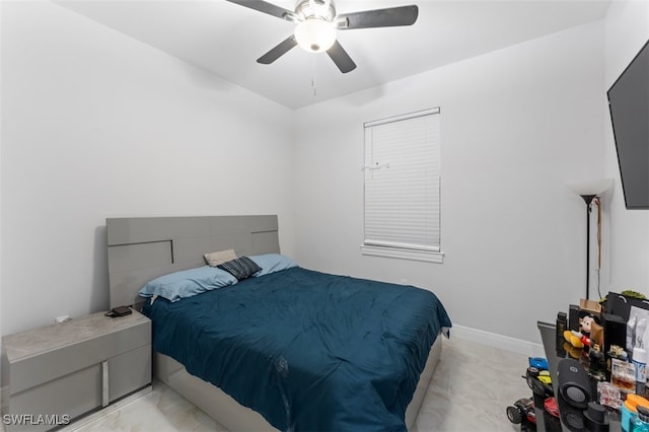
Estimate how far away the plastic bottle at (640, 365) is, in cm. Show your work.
Endpoints: (637, 347), (644, 383)
Actual size ≈ 13.5 cm
Size in pixels = sqrt((644 - 637)^2 + (383 - 347)^2) = 37 px
Focal length ≈ 270 px
Distance from the camera = focal length * actual size / size in pixels = 270 * 13.5 / 37 = 98.5 cm
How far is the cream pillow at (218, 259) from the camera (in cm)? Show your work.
Endpoints: (204, 260), (236, 255)
Actual size ≈ 35.3 cm
Size in pixels = sqrt((236 - 204)^2 + (260 - 255)^2) = 32 px
Distance from the camera = focal length * actual size / size in pixels = 270 * 35.3 / 32 = 297.8 cm
